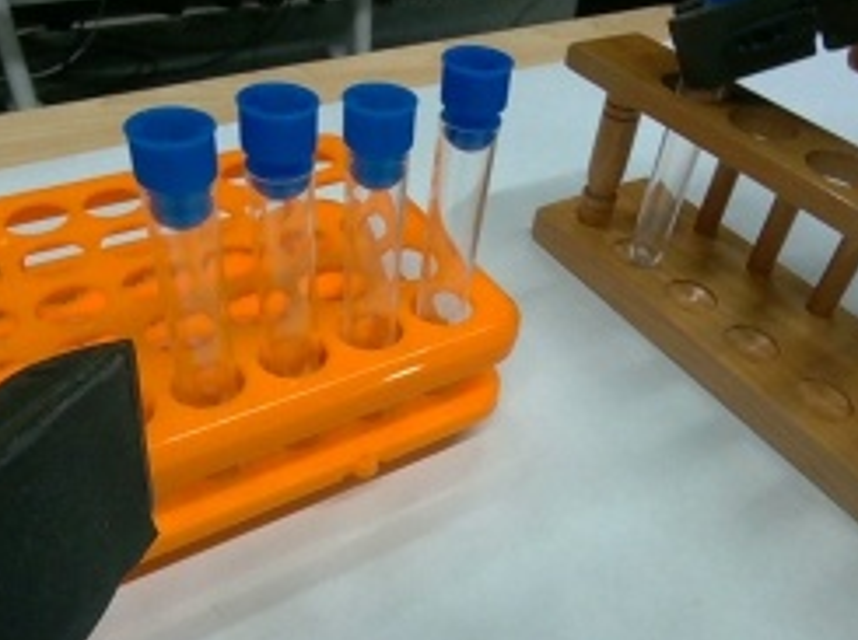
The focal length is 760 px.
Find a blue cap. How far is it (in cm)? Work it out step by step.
Location: (379, 106)
Opposite edges: (379, 85), (379, 187)
Size in pixels = 187 - 85 = 102 px
True size ~ 2.2 cm
Distance = focal length * true size / size in pixels = 760 * 2.2 / 102 = 16.4 cm
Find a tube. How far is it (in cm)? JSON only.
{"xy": [169, 131], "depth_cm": 14.0}
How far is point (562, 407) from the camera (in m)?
0.258
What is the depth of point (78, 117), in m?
0.417
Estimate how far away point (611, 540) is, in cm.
22.0
